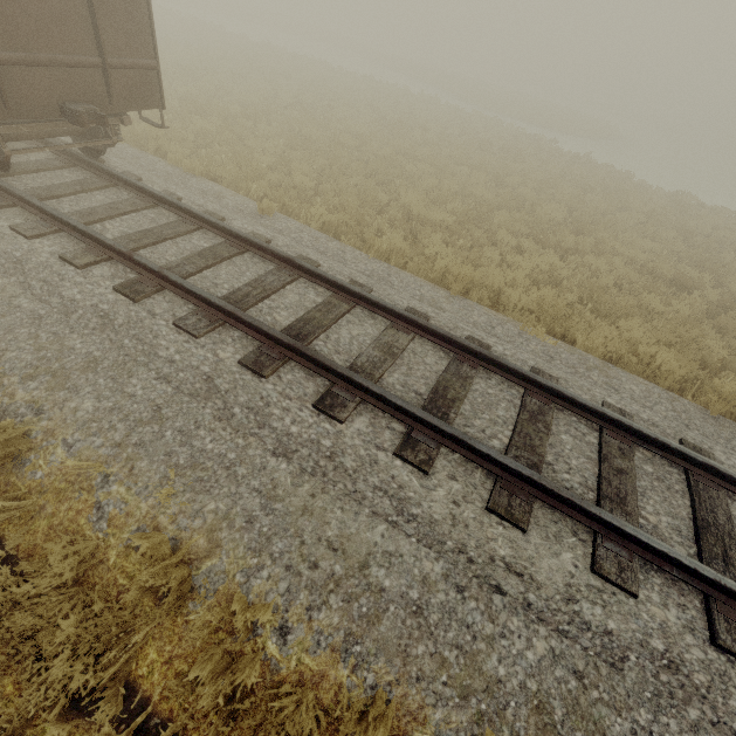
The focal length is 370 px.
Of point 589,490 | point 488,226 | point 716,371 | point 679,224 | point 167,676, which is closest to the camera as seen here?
point 167,676

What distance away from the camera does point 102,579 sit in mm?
3009

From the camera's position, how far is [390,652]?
2.71 meters

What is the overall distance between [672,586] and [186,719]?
13.1 ft

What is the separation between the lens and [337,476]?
11.6 feet

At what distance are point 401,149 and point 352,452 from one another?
13718 millimetres

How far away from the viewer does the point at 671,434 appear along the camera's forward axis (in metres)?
4.85

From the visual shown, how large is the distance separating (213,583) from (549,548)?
287 cm

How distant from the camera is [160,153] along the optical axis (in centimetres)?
901

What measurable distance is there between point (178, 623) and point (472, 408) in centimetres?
343

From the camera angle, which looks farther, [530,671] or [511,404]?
[511,404]

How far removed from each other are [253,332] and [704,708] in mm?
5172

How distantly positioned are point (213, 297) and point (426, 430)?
298cm

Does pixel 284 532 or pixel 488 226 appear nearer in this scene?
pixel 284 532

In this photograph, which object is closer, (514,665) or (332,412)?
(514,665)

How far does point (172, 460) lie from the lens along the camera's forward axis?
3.38m

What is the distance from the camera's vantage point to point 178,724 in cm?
250

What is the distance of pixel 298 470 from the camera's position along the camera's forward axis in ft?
11.7

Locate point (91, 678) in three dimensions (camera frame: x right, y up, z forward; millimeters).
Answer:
(-1799, -2021, 2444)

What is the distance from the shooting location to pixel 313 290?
5.54 meters

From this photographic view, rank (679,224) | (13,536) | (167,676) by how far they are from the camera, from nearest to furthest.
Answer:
1. (167,676)
2. (13,536)
3. (679,224)

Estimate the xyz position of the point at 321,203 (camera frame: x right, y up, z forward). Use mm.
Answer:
(-1073, 3784, 8606)

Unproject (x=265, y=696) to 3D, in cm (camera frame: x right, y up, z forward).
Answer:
(-65, -207, 236)
